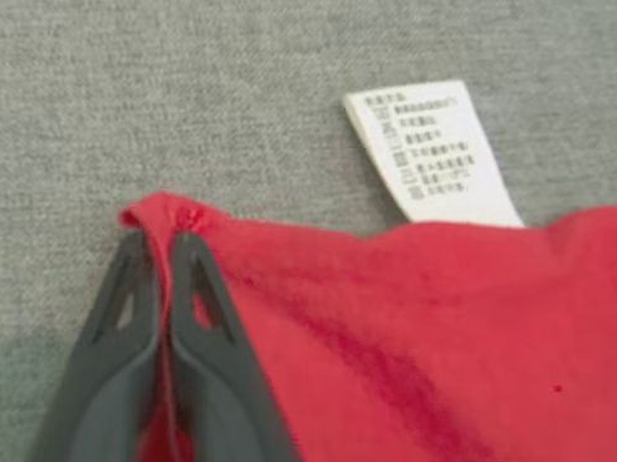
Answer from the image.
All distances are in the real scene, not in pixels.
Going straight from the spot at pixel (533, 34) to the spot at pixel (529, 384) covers 7 cm.
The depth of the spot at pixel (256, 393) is 7 cm.
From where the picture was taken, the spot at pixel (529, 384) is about 11 cm away.
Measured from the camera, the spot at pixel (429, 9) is 14 cm away.
